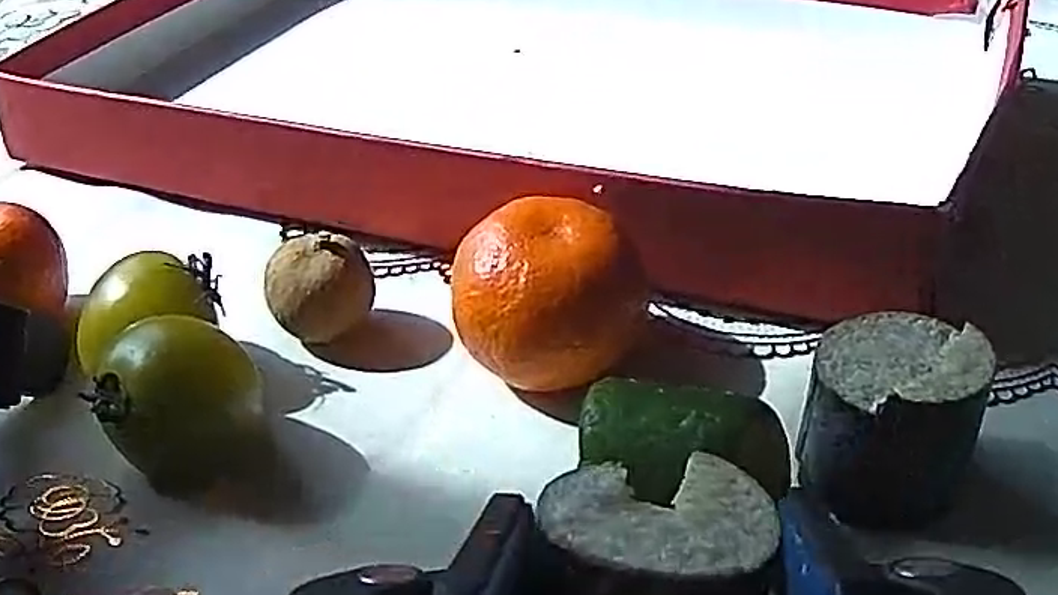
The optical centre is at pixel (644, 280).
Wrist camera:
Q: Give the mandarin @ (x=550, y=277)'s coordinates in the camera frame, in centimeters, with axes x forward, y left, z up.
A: (23.2, 2.0, -0.5)
